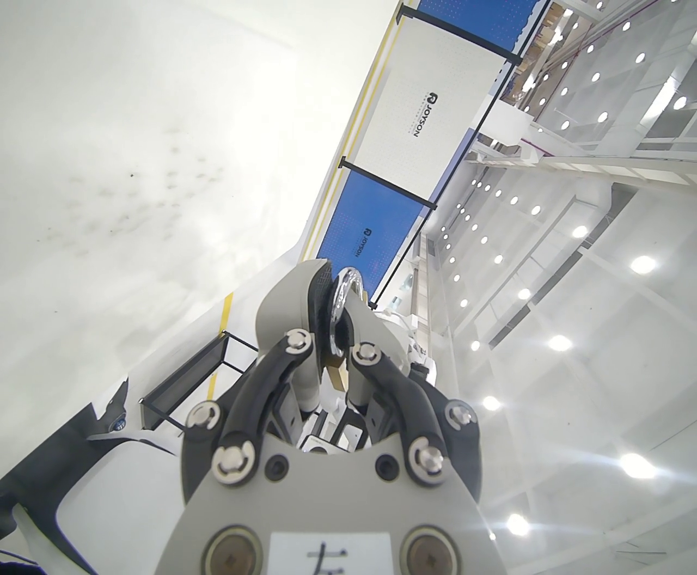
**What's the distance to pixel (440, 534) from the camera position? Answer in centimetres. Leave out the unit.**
4.9

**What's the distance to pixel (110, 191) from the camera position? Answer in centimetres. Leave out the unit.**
15.3

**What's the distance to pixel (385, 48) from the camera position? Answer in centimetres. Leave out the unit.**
217.8

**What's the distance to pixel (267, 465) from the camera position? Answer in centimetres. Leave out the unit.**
6.1

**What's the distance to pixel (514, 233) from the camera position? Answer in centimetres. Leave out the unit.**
616.4

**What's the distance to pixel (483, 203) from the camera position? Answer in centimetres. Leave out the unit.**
746.3

